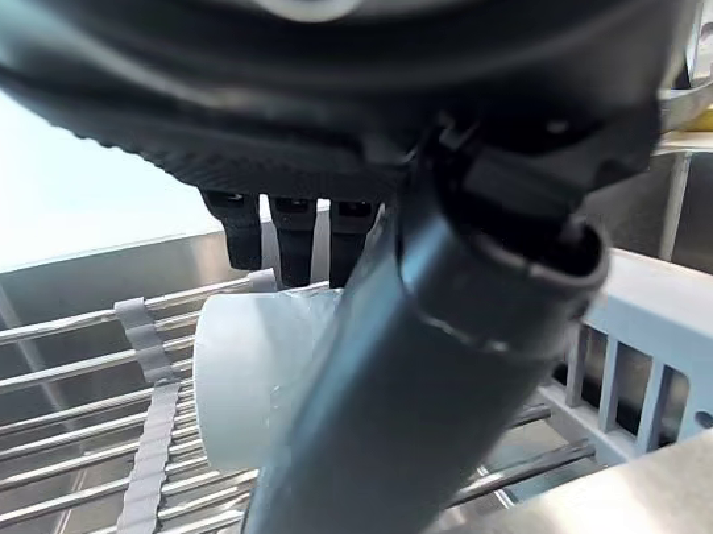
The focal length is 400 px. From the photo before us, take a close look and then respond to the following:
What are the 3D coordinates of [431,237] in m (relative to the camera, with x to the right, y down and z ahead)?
(0.011, -0.004, 0.059)

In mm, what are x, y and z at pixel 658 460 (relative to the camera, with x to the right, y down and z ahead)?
(88, 57, 114)

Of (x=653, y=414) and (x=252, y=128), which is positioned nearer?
(x=252, y=128)

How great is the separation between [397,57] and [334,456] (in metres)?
0.067

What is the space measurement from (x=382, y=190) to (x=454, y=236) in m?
0.027

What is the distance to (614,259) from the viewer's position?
22.5 centimetres

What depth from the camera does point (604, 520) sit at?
0.098m

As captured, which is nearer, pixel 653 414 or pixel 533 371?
pixel 533 371

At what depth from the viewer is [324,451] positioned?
7.5 cm

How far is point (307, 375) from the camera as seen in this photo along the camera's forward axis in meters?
0.080

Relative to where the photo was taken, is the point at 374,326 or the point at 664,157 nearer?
the point at 374,326

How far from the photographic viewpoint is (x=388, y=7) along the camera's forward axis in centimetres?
4.8

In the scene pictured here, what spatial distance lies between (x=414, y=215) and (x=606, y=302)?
18.4cm

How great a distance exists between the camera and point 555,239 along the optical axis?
59 mm

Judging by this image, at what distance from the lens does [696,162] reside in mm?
460

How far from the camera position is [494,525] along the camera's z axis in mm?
99

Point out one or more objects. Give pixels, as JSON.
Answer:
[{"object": "cup", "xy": [257, 379]}, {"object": "wire rack", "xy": [58, 448]}]

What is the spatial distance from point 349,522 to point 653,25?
3.71 inches
